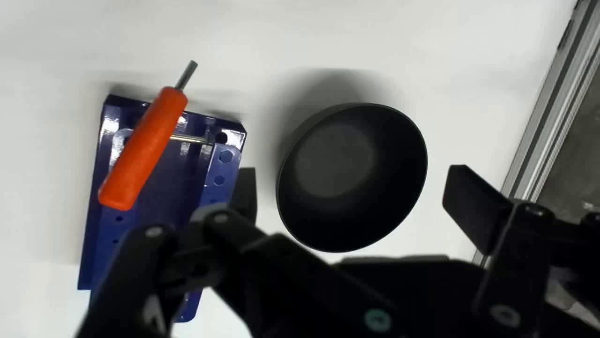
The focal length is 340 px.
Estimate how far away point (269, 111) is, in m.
0.314
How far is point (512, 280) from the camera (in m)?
0.078
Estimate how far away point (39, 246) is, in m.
0.294
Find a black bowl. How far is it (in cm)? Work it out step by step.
Location: (335, 160)
Edges: (320, 251), (381, 104)
Size in pixels = √((381 − 320)² + (251 − 104)²) = 159 px
Real size ≈ 14.9 cm
Depth = focal length × real size ÷ size in pixels = 340 × 14.9 ÷ 159 = 31.9 cm
